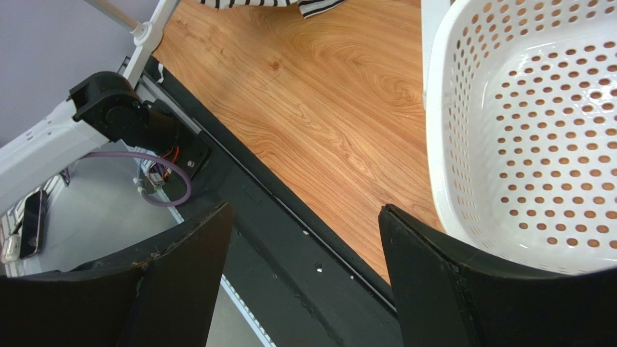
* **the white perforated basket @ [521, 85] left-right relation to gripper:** Right
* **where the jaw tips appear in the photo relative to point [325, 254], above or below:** Above
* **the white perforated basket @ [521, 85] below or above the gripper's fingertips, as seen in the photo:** Above
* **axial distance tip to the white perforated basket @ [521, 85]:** 15.5 cm
